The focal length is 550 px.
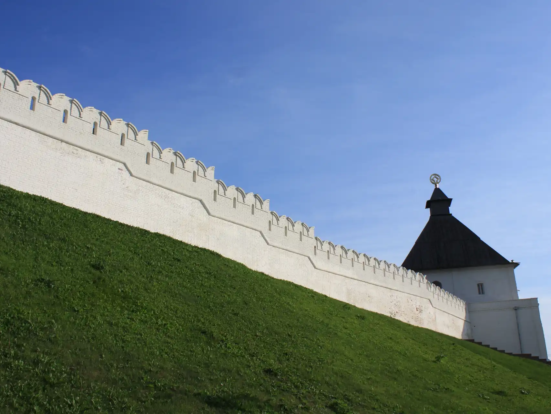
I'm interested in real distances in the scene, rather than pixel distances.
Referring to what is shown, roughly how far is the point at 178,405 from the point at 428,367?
34.6 ft

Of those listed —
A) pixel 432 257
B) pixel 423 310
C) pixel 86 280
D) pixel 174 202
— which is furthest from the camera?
pixel 432 257

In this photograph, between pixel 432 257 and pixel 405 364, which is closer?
pixel 405 364

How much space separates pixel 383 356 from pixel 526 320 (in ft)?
66.1

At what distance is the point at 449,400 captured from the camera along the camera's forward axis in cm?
1372

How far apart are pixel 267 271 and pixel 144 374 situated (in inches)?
465

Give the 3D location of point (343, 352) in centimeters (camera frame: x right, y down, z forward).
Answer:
(186, 394, 1485)

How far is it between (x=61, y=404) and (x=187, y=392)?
2.22 metres

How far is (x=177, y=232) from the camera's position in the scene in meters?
18.0

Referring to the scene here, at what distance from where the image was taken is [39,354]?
8.48 metres

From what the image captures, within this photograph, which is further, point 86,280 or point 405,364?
point 405,364

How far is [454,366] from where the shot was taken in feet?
60.6

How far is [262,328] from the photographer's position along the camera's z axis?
13.9 meters

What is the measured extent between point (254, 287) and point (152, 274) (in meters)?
4.20

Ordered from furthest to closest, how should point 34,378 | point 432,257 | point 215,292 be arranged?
1. point 432,257
2. point 215,292
3. point 34,378

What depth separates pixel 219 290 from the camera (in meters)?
15.2

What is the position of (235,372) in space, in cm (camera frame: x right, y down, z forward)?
(-79, 326, 1076)

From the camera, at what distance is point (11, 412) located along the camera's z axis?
7141mm

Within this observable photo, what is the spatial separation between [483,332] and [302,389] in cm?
2639

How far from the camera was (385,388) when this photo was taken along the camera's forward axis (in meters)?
13.1

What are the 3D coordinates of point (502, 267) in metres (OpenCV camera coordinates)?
(15.12, 4.01, 36.27)

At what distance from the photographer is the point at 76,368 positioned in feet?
28.1
